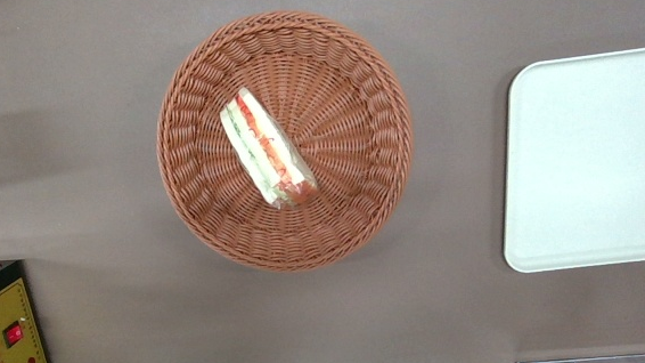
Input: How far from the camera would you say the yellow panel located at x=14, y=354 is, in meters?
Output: approximately 0.584 m
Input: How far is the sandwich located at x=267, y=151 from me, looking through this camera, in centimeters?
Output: approximately 46.6 cm
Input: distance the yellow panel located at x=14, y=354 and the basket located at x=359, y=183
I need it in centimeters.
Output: approximately 50.7 cm
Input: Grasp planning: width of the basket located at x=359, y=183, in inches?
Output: approximately 11.4 in
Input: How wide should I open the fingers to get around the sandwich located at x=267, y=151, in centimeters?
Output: approximately 5.6 cm
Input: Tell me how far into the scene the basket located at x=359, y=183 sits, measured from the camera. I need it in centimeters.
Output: approximately 55.9 cm
